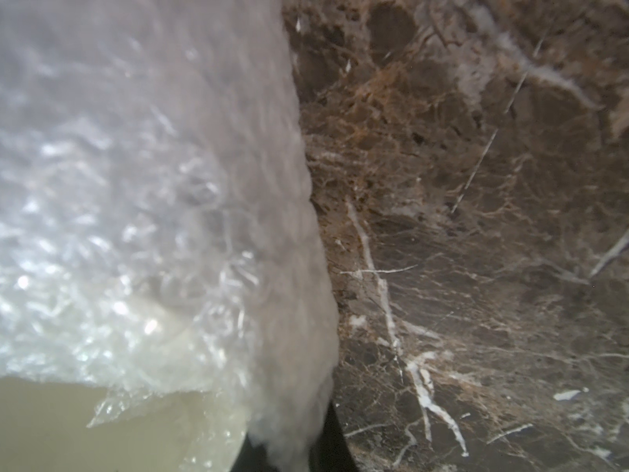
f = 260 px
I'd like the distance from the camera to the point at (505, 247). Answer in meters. Somewhere near 0.121 meters.
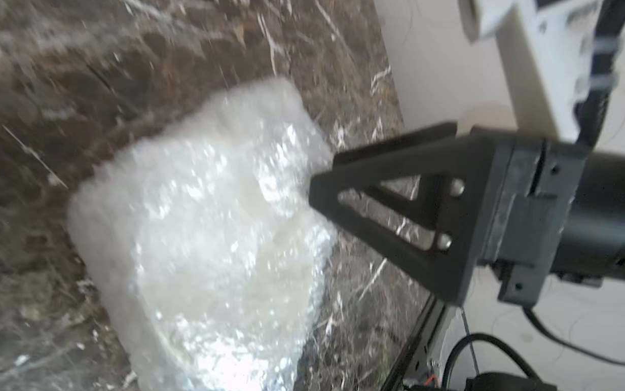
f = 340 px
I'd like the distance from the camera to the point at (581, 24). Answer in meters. Somewhere near 0.168 meters.
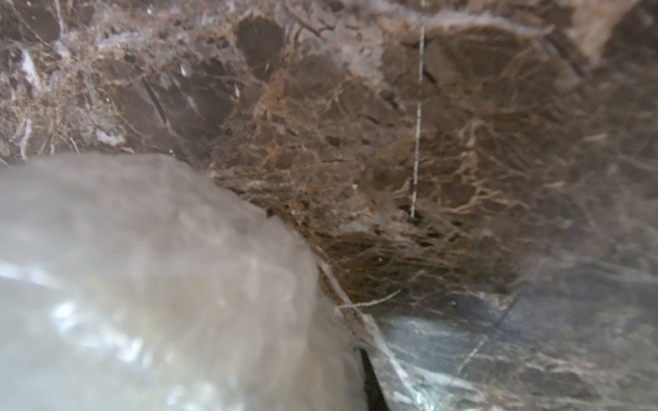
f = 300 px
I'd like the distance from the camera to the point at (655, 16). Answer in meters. Somewhere near 0.062 meters.
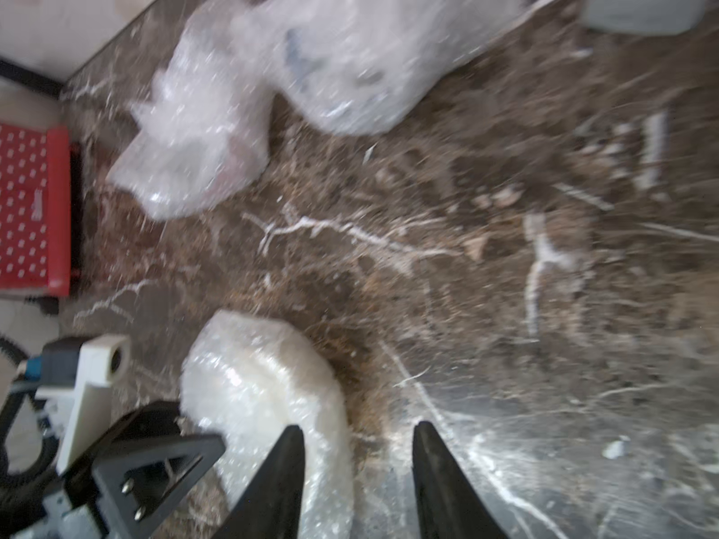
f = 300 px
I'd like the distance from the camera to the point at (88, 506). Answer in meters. Somewhere near 0.203 meters.
